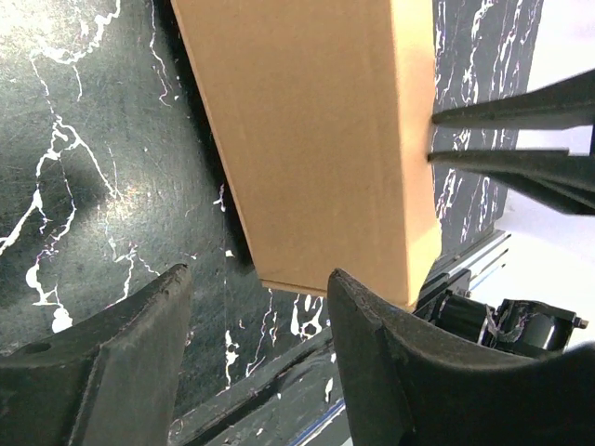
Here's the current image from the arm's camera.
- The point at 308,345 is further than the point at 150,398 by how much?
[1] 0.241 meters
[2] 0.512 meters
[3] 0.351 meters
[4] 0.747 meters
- 1
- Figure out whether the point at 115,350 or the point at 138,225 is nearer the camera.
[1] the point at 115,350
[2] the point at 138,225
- 1
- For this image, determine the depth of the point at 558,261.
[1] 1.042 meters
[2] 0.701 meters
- 2
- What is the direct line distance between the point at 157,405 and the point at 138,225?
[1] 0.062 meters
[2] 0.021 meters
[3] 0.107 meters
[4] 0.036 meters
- 3
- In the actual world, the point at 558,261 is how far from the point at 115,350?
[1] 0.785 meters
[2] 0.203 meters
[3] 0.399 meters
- 1
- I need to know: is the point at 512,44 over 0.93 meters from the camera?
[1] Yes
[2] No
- 2
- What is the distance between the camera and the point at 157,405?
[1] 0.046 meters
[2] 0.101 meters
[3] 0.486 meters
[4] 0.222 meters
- 2
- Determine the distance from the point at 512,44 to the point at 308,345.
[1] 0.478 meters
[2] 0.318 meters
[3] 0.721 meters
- 1
